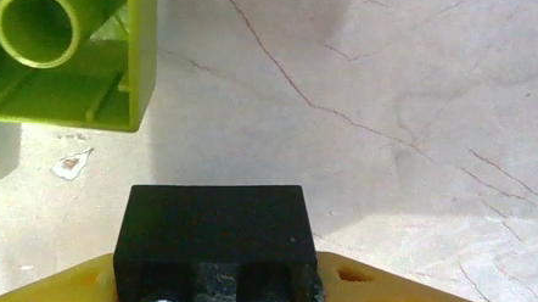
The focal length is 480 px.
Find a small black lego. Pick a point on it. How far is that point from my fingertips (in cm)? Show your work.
Where the fingertips would meet: pixel (218, 280), depth ~ 9.3 cm
Small black lego: pixel (214, 229), depth ~ 8.1 cm
Ahead = object depth - fingertip depth = 8.1 - 9.3 = -1.2 cm
Right of the fingertips ~ -0.1 cm
Down from the fingertips ~ -1.3 cm
Straight-line distance = sqrt(ahead**2 + right**2 + down**2) = sqrt((-1.2)**2 + (-0.1)**2 + (-1.3)**2) = 1.8 cm
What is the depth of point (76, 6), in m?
0.072
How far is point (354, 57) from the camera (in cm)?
9.3
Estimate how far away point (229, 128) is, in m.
0.102
